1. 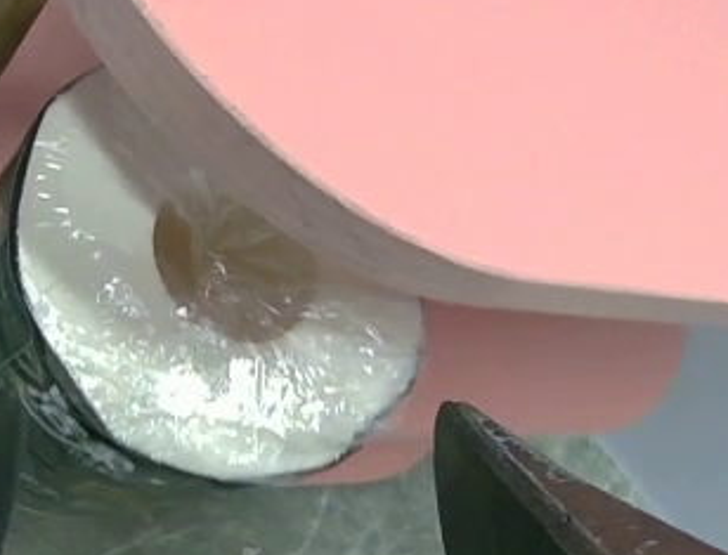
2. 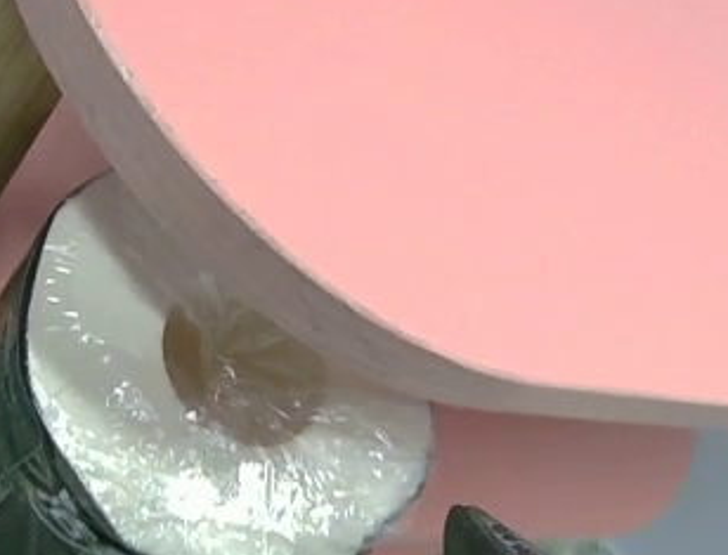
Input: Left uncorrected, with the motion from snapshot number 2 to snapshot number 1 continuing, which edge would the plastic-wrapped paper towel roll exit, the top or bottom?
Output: Top
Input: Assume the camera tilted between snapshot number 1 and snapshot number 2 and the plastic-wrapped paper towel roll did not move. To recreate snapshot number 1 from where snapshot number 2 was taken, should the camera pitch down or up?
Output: Down
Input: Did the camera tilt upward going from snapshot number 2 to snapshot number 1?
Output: No
